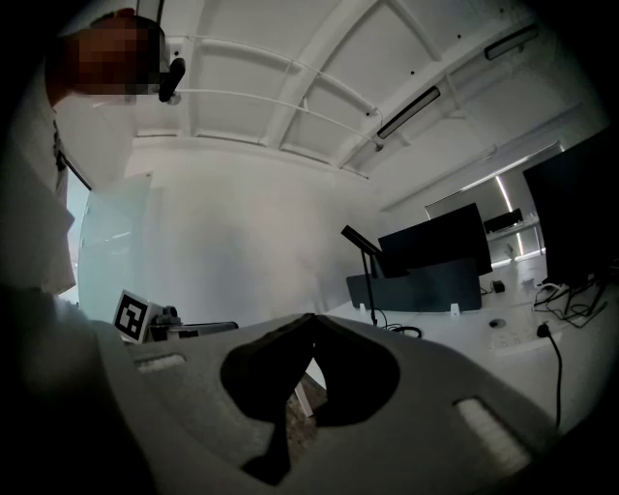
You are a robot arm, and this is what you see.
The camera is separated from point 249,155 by 2.16 metres.
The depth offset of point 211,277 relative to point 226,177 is -0.44 metres.
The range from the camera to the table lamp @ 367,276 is 0.55 metres.
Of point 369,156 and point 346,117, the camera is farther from point 369,156.
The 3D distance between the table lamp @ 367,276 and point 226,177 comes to 2.23 metres.
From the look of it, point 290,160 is 2.53 metres from the camera.
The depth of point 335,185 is 2.91 metres.
